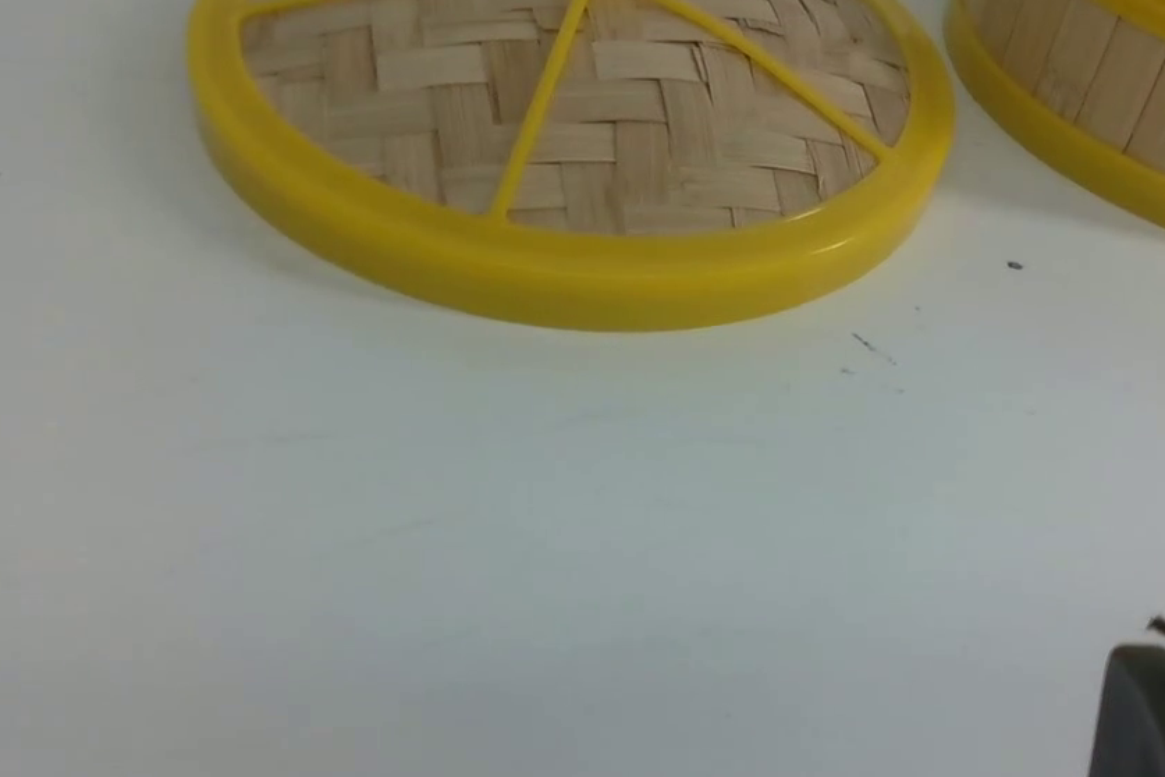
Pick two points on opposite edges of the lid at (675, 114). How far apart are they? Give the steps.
Physical size ≈ 19.3 cm
Edges: (273, 114), (951, 114)
Apparent size = 951 − 273 = 678 px
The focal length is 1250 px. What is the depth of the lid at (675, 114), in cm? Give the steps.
Distance = focal length × physical size / apparent size = 1250 × 19.3 / 678 = 35.6 cm
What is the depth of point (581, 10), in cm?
34.5
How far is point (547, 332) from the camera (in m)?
0.306
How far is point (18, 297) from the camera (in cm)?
28.8
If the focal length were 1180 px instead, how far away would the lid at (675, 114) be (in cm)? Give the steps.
Distance = focal length × physical size / apparent size = 1180 × 19.3 / 678 = 33.6 cm
